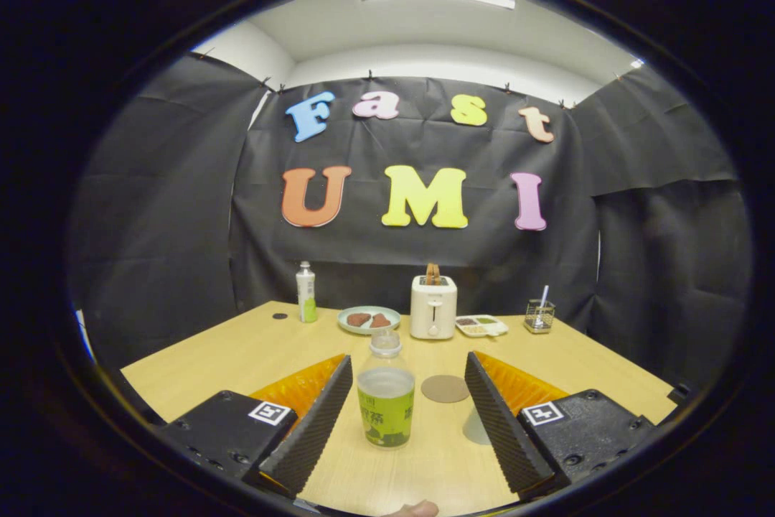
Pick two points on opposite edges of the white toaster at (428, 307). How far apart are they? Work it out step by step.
Real size ≈ 11.8 cm
Opposite edges: (411, 306), (456, 309)
Size in pixels = √((456 − 411)² + (309 − 306)²) = 45 px
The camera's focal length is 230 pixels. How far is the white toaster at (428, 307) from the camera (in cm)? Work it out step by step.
Distance = focal length × real size / size in pixels = 230 × 11.8 / 45 = 60.3 cm
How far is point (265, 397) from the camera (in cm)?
7.5
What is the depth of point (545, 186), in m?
0.857
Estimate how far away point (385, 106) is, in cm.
85.2
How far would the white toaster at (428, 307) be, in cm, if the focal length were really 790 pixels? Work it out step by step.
Distance = focal length × real size / size in pixels = 790 × 11.8 / 45 = 207.2 cm
